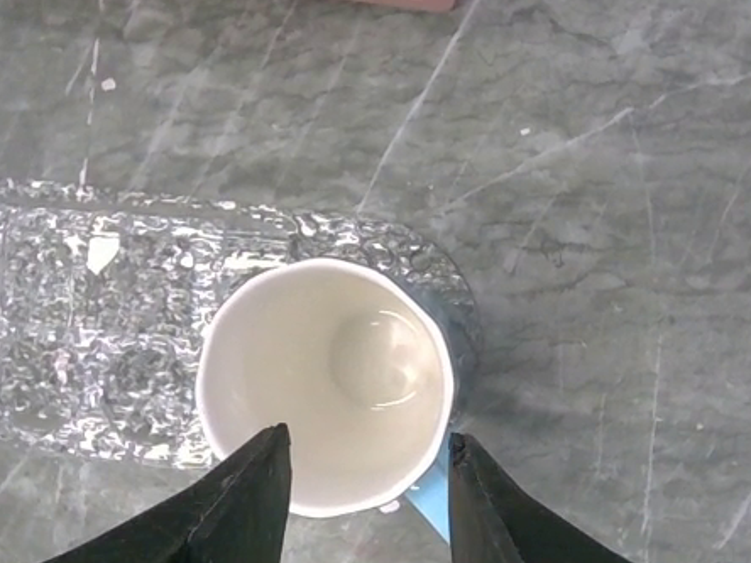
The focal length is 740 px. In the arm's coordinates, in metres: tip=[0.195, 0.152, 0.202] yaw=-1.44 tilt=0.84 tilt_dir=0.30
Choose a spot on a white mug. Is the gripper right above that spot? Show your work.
White mug: pixel (291, 362)
Where the gripper would land: (458, 372)
Error right in the picture ~ -0.058 m
Error up in the picture ~ 0.009 m
Picture right, in the arm's axes = (cos(yaw), sin(yaw)) = (cos(-1.44), sin(-1.44)) = (0.130, -0.991)
Picture up, in the arm's axes = (-sin(yaw), cos(yaw)) = (0.991, 0.130)
Move = error right * picture right + error up * picture up = -0.058 * (0.130, -0.991) + 0.009 * (0.991, 0.130) = (0.001, 0.059) m
New position = tip + move = (0.195, 0.152) + (0.001, 0.059) = (0.196, 0.211) m
Length of the move = sqrt(0.001**2 + 0.059**2) = 0.059 m
Lined up (within 0.02 m)? 0.059 >= 0.02, so no
